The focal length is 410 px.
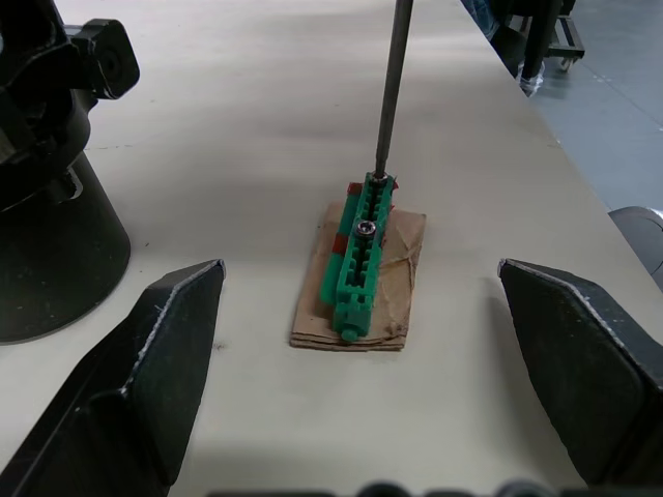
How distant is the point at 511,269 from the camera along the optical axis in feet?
0.317

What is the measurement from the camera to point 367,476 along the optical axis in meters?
0.076

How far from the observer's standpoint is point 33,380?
0.091 meters

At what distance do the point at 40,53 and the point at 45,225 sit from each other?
35mm

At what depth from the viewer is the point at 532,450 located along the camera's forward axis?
0.078 metres

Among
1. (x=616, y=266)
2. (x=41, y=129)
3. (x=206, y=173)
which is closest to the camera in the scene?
(x=41, y=129)

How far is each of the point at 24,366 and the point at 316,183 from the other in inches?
3.63

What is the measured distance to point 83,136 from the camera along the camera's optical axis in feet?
0.276

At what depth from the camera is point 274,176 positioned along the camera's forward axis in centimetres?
14.0

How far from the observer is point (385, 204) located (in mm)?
106

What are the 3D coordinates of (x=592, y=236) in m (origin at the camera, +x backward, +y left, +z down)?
(-0.116, -0.075, -0.002)

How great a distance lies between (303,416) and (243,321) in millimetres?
28

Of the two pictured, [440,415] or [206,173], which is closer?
[440,415]

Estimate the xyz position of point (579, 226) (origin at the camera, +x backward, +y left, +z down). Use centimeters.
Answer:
(-11.9, -7.3, -0.6)

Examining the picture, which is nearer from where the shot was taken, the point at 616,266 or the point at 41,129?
the point at 41,129

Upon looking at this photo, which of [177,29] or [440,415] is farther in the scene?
[177,29]

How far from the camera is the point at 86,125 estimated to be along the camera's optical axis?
0.086 metres

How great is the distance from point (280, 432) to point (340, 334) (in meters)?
0.024

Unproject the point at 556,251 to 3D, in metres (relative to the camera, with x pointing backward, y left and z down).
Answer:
(-0.113, -0.063, 0.002)

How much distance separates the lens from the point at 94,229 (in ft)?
0.326

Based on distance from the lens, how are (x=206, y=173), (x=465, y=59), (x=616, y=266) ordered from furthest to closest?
1. (x=465, y=59)
2. (x=206, y=173)
3. (x=616, y=266)

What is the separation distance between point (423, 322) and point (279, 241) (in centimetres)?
4.6

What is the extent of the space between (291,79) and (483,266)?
13.0 cm
